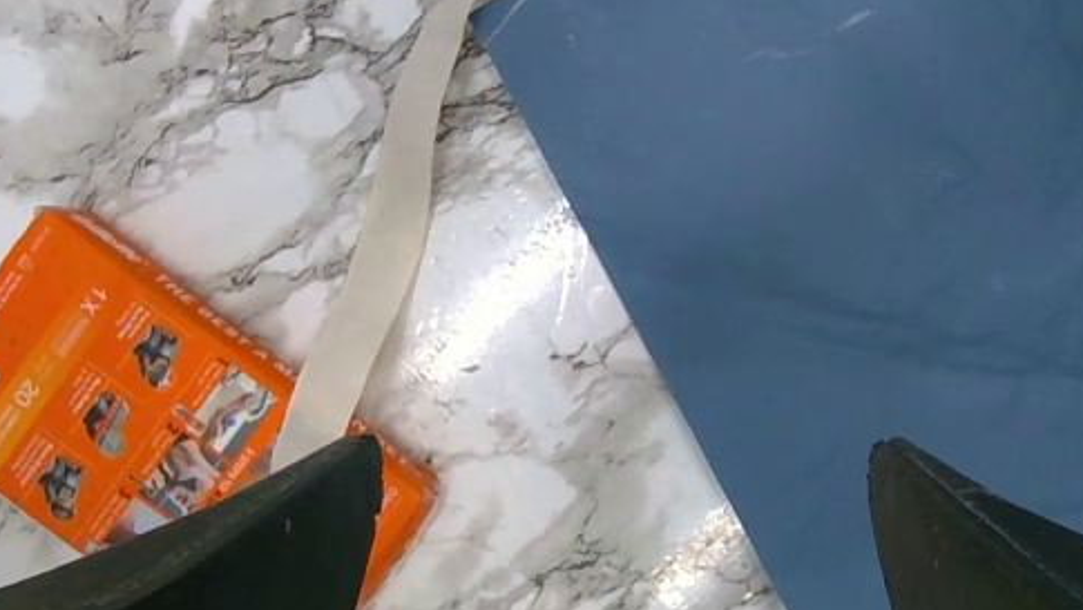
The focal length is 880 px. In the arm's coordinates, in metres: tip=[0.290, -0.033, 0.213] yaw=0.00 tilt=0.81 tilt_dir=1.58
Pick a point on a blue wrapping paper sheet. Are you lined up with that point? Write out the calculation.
Blue wrapping paper sheet: at (952, 130)
Spot straight below the gripper: (649, 363)
Gap right in the image ≈ 0.117 m
Gap up in the image ≈ 0.090 m
Image right, in the arm's axes = (cos(yaw), sin(yaw)) = (cos(0.00), sin(0.00)) = (1.000, 0.000)
Image up, in the arm's axes = (-sin(yaw), cos(yaw)) = (0.000, 1.000)
Move = gap right × image right + gap up × image up = 0.117 × (1.000, 0.000) + 0.090 × (0.000, 1.000) = (0.117, 0.090) m
Target = tip + move = (0.290, -0.033) + (0.117, 0.090) = (0.407, 0.057) m
Length of the move = √(0.117² + 0.090²) = 0.148 m
Lined up (within 0.02 m)? 0.148 ≥ 0.02, so no
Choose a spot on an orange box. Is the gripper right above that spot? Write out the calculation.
Orange box: at (99, 394)
Spot straight below the gripper: (649, 363)
Gap right in the image ≈ -0.203 m
Gap up in the image ≈ -0.009 m
Image right, in the arm's axes = (cos(yaw), sin(yaw)) = (cos(0.00), sin(0.00)) = (1.000, 0.000)
Image up, in the arm's axes = (-sin(yaw), cos(yaw)) = (0.000, 1.000)
Move = gap right × image right + gap up × image up = -0.203 × (1.000, 0.000) + (-0.009) × (0.000, 1.000) = (-0.203, -0.009) m
Target = tip + move = (0.290, -0.033) + (-0.203, -0.009) = (0.087, -0.042) m
Length of the move = √((-0.203)² + (-0.009)²) = 0.203 m
Lined up (within 0.02 m)? 0.203 ≥ 0.02, so no
